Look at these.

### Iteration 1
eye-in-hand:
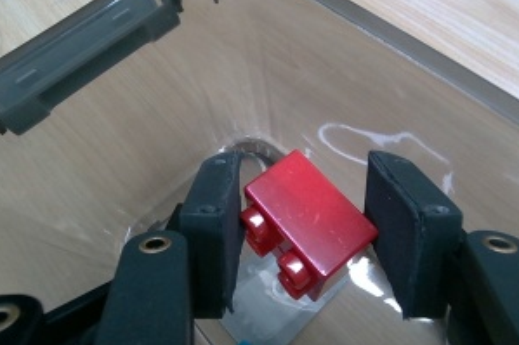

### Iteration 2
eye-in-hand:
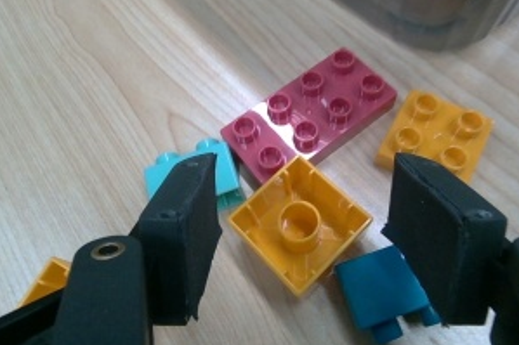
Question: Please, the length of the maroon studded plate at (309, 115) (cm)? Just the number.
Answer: 6.2

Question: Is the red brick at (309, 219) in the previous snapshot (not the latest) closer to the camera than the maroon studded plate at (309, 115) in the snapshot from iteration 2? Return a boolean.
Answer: true

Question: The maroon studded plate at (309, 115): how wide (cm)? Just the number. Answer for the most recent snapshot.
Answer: 3.2

